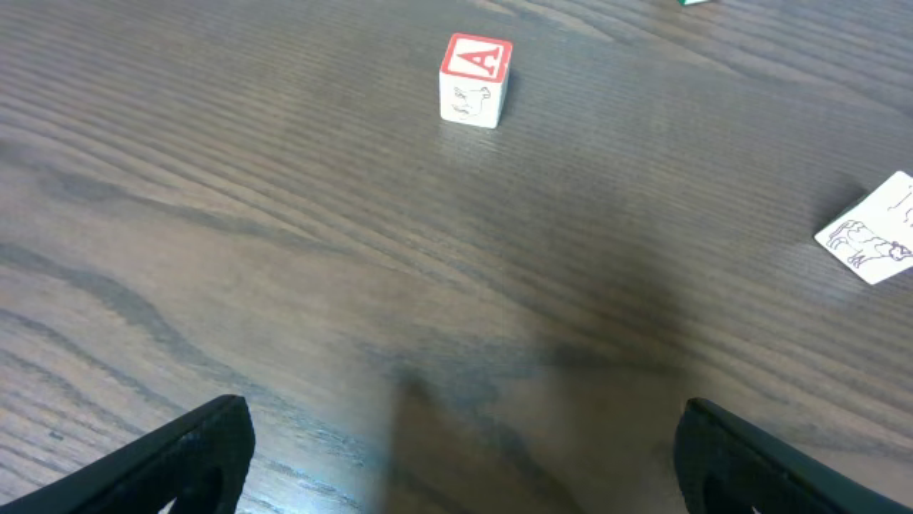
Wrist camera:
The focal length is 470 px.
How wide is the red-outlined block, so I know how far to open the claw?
3.0 centimeters.

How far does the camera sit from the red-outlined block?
22.0 centimeters.

